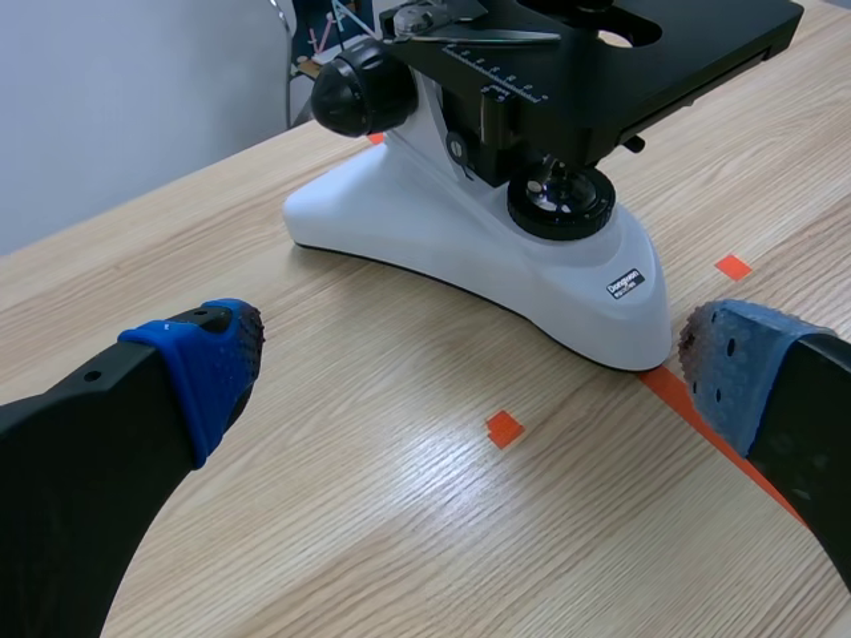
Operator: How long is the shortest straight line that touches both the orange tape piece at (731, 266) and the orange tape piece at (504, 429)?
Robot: 195 mm
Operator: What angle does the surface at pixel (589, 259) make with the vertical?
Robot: 57 degrees
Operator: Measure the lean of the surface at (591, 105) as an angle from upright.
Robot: 88 degrees
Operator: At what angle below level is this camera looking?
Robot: 52 degrees
